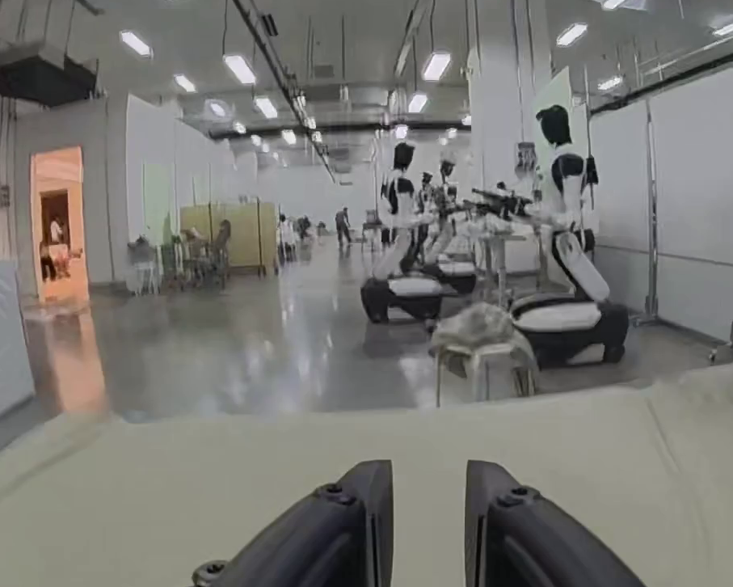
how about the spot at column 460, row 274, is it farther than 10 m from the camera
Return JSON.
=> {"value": false}
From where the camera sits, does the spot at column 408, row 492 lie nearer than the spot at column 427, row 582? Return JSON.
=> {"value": false}
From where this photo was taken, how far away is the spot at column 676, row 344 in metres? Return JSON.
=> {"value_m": 2.61}
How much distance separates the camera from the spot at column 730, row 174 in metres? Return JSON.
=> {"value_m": 2.11}
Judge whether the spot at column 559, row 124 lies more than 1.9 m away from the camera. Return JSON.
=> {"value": true}
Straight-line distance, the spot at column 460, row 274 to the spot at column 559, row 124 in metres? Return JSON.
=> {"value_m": 2.68}
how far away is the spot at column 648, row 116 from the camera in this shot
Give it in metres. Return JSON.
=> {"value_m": 2.94}
